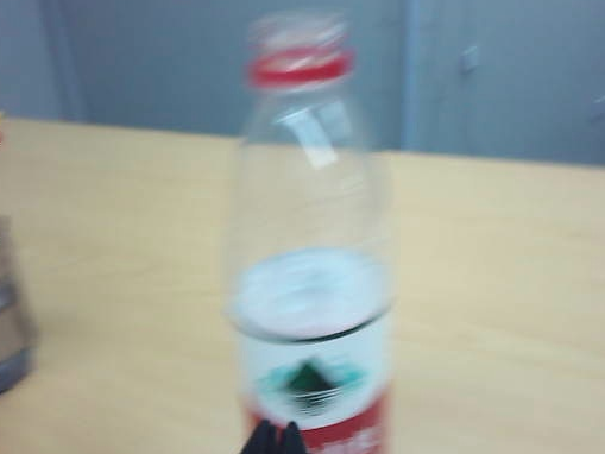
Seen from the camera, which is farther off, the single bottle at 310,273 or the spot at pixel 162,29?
spot at pixel 162,29
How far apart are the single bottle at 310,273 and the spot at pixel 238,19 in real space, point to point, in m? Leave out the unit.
2.04
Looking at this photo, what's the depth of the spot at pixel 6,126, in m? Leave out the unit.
1.03
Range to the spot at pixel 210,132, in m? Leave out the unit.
2.33
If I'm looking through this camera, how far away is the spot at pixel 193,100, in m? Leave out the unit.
2.31
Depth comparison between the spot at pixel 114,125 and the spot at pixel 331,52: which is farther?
spot at pixel 114,125
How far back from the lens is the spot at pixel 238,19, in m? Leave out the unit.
2.06
